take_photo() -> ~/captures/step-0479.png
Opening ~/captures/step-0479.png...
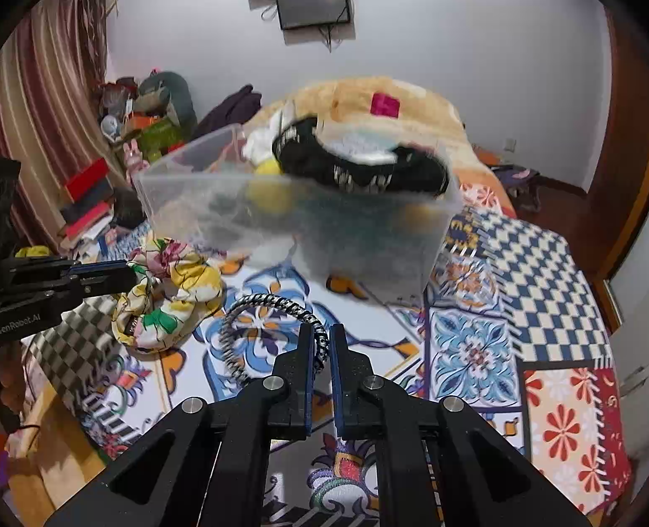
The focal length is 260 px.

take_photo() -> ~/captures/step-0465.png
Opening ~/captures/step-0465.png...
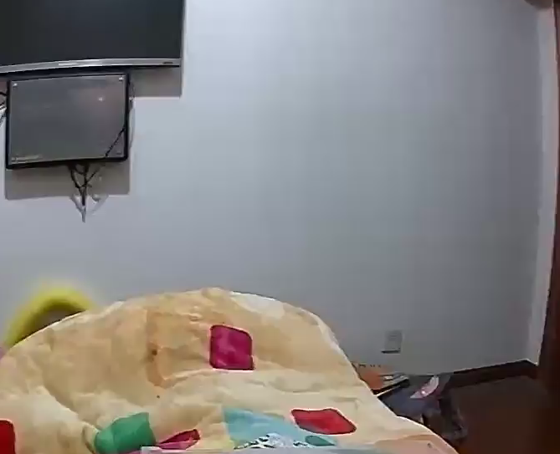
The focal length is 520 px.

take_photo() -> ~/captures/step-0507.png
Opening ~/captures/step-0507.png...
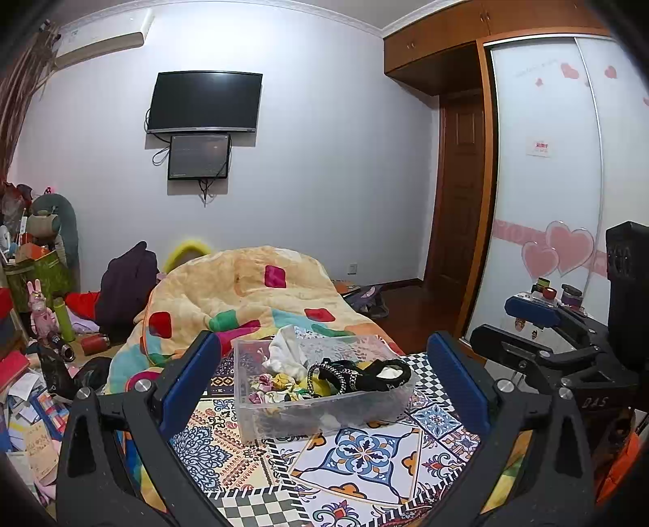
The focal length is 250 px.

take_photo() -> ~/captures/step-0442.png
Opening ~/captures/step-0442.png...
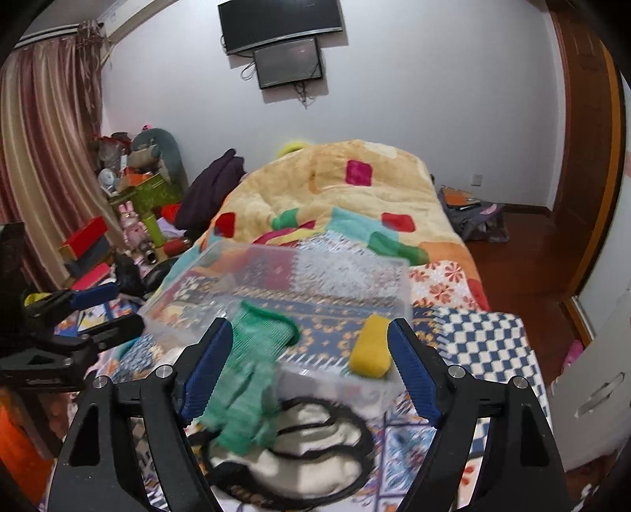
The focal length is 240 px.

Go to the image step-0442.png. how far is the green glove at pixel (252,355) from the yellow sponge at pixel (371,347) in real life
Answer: Between the yellow sponge at pixel (371,347) and the green glove at pixel (252,355), the distance is 11.7cm.
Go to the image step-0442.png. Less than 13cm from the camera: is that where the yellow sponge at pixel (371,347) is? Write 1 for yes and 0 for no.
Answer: 0
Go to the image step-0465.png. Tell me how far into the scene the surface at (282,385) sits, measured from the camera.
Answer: From the look of it, the surface at (282,385) is 86.4cm from the camera.
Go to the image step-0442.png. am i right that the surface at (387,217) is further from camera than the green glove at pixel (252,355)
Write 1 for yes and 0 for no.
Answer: 1
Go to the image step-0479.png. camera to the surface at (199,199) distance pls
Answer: The distance from the camera to the surface at (199,199) is 17.5cm.
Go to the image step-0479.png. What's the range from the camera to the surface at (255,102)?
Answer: The photo places the surface at (255,102) at a depth of 87.6cm.
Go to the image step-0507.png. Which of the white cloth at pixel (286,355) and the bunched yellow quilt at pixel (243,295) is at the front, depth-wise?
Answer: From the camera's viewpoint, the closer of the white cloth at pixel (286,355) and the bunched yellow quilt at pixel (243,295) is the white cloth.
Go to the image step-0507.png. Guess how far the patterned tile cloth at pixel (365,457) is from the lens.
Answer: The patterned tile cloth at pixel (365,457) sits 24.4cm from the camera.
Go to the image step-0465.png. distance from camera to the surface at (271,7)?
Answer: The depth of the surface at (271,7) is 178.8cm.
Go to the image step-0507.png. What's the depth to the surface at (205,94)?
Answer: Measured from the camera, the surface at (205,94) is 119.2cm away.
